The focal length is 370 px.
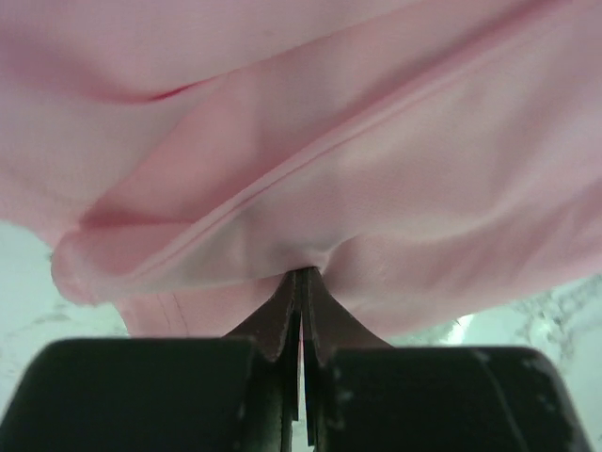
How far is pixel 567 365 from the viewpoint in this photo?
0.188 m

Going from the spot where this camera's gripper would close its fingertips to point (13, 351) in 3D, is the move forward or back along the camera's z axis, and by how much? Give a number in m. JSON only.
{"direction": "forward", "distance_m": 0.029}

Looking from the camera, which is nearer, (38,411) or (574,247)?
(38,411)

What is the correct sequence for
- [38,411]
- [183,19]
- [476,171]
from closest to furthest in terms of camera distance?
[38,411] < [183,19] < [476,171]

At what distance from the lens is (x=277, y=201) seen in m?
0.126

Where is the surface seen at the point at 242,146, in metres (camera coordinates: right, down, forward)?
(-0.021, -0.027, 0.122)

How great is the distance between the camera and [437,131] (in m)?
0.117

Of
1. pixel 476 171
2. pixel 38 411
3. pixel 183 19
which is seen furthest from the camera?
pixel 476 171

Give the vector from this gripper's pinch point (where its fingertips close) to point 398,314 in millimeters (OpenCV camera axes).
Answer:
(41, 18, 7)

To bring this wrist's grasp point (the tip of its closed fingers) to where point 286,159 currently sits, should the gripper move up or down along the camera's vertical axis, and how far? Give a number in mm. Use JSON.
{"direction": "up", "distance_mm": 41}

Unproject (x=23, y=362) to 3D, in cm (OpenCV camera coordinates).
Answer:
(-14.1, 6.7, 18.3)

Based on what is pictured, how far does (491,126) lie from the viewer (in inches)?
4.59

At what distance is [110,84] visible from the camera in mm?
111

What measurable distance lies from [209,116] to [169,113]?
1.2 centimetres

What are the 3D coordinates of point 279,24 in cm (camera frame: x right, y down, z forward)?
(-0.7, -5.7, 10.2)

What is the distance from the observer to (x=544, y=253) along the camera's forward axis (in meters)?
0.140

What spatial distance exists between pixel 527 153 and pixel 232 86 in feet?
0.319

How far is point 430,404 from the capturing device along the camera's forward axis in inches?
1.20

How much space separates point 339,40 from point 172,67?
0.162 ft

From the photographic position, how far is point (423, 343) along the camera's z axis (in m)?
0.176

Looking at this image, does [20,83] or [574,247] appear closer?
[20,83]

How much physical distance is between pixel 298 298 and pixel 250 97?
2.49 inches

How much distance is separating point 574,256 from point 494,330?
0.051 metres

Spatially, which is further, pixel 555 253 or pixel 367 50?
pixel 555 253

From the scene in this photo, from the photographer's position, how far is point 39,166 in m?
0.121

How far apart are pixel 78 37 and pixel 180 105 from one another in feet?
0.104

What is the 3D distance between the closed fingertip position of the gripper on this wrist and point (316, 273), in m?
0.021
